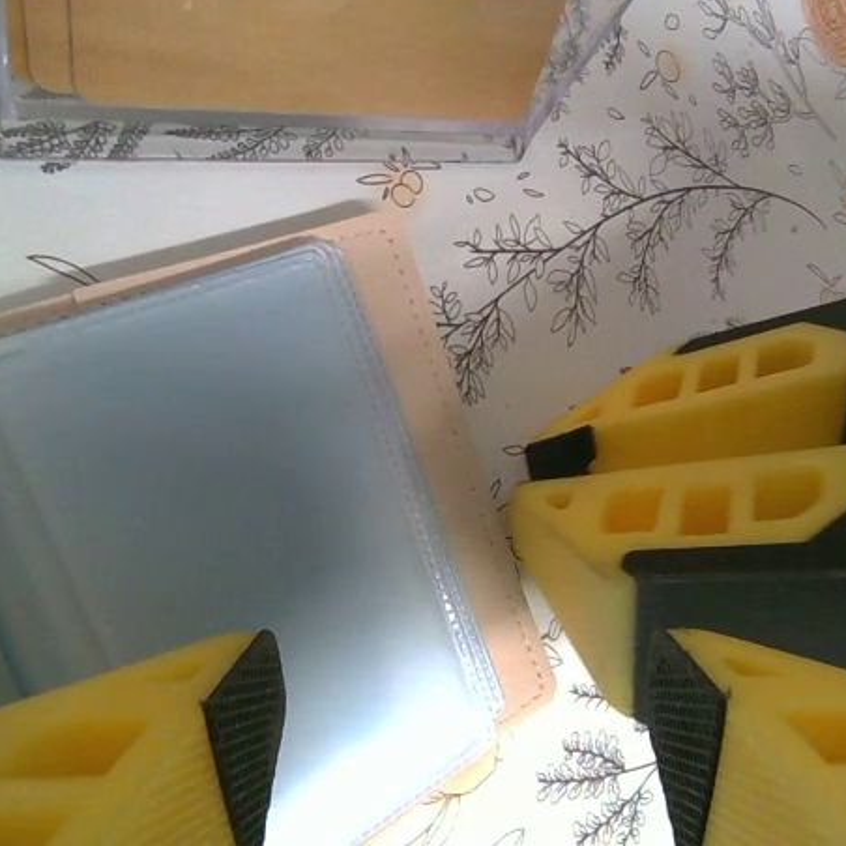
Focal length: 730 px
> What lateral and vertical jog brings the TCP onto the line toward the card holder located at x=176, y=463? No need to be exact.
The move is 4 centimeters left and 1 centimeter up.
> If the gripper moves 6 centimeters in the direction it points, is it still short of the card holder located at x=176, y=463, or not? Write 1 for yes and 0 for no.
0
